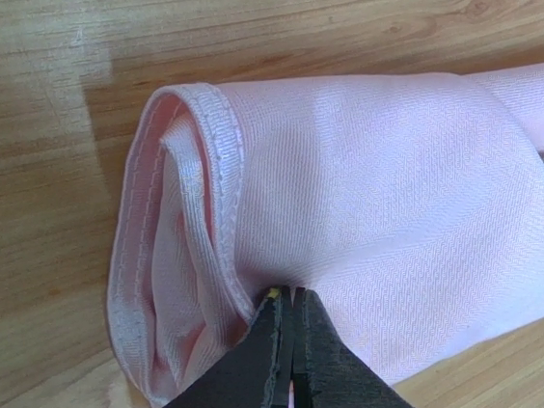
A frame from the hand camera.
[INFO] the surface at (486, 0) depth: 0.161 m
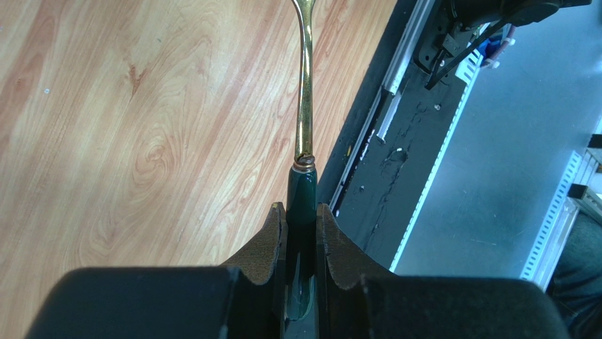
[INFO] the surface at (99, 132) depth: 0.245 m
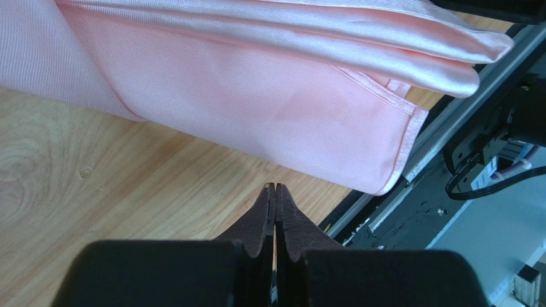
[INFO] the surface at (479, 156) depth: 0.281 m
